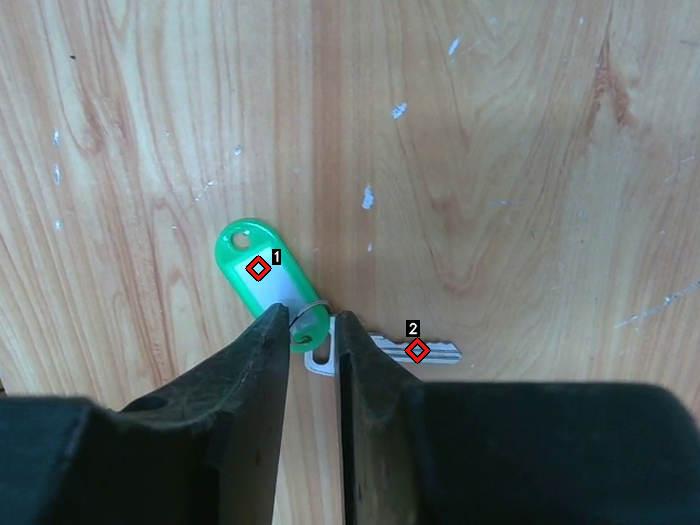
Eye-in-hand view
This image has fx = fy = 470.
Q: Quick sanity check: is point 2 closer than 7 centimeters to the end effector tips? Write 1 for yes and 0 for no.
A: 1
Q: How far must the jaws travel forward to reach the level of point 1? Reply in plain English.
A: 1 centimeter forward.
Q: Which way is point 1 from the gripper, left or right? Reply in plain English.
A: Easy: left.
